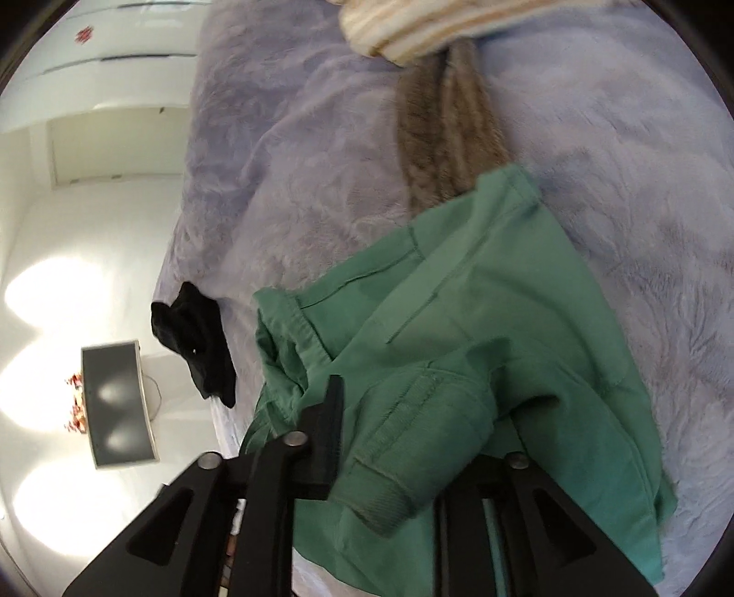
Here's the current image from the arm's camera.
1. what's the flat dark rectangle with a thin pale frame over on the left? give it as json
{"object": "screen, looks like a tv or monitor"}
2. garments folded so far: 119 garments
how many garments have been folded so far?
119 garments
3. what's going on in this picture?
a black gripper is at a crumpled green garment lying on a soft greyish-purple cover, with a few other bits of fabric around and a bright white room off to the left.
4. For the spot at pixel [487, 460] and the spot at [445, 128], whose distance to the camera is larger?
spot at [445, 128]
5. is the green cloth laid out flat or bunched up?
it's bunched up and creased, with a fold sticking up between the gripper's jaws.
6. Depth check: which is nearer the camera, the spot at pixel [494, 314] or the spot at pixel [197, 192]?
spot at pixel [494, 314]
